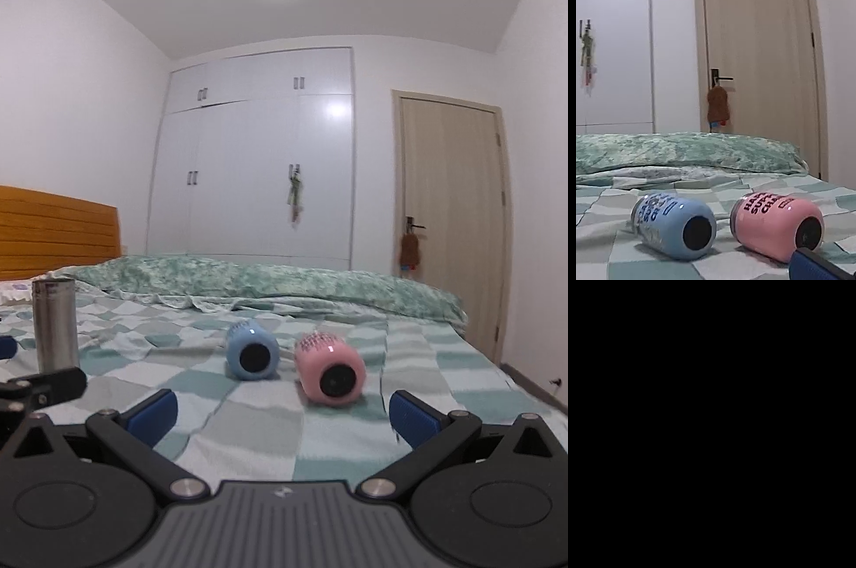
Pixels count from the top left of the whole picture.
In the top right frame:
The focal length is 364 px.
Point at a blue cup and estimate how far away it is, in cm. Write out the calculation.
Pixel: (674, 226)
Edges: (667, 257), (679, 196)
Span in the image = √((679 − 667)² + (257 − 196)²) = 62 px
Actual span ≈ 7.9 cm
Distance from the camera = focal length × actual span ÷ span in the image = 364 × 7.9 ÷ 62 = 46.4 cm
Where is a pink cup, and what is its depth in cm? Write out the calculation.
Pixel: (776, 226)
Edges: (767, 257), (785, 195)
Span in the image = √((785 − 767)² + (257 − 195)²) = 65 px
Actual span ≈ 7.7 cm
Distance from the camera = focal length × actual span ÷ span in the image = 364 × 7.7 ÷ 65 = 43.1 cm
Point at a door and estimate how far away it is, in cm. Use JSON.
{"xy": [759, 47], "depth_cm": 231.2}
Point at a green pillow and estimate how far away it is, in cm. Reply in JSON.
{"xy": [589, 154], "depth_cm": 110.7}
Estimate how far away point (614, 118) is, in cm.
223.4
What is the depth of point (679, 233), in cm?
43.2
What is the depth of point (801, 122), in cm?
237.7
